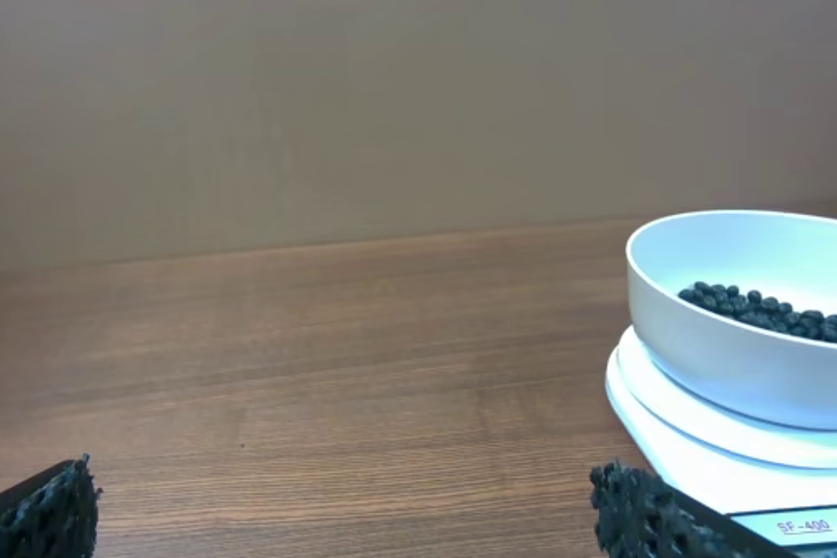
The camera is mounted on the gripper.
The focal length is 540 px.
What's the forward offset of the scale located at x=792, y=480 from the fingertips along the tool axis? Give it in metres.
Answer: 0.126 meters.
Q: lateral offset of the scale located at x=792, y=480 from the end effector's fingertips. Give it in metres.
Answer: Roughly 0.213 meters right.
Is the white bowl located at x=796, y=382 found on the right side of the jaws from the camera's view?
Answer: yes
the depth at the white bowl located at x=796, y=382? Give it in metres.
Answer: The white bowl located at x=796, y=382 sits about 0.241 meters away.
